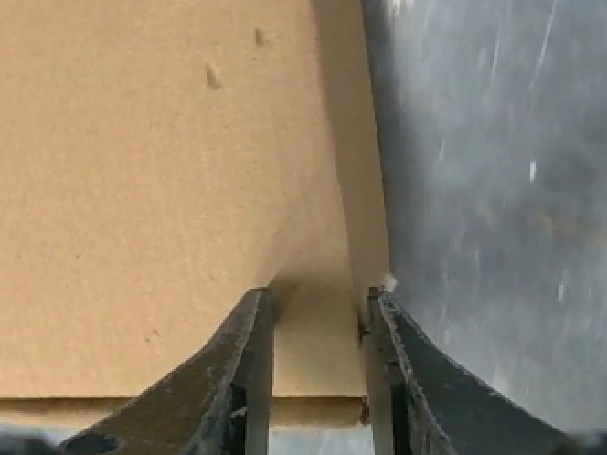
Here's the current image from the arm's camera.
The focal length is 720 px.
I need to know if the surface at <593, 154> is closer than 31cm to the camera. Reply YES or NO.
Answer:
YES
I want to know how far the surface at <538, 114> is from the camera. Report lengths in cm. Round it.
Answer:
16cm
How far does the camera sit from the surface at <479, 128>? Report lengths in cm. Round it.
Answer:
16cm
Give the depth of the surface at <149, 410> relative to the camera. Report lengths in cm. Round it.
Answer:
9cm
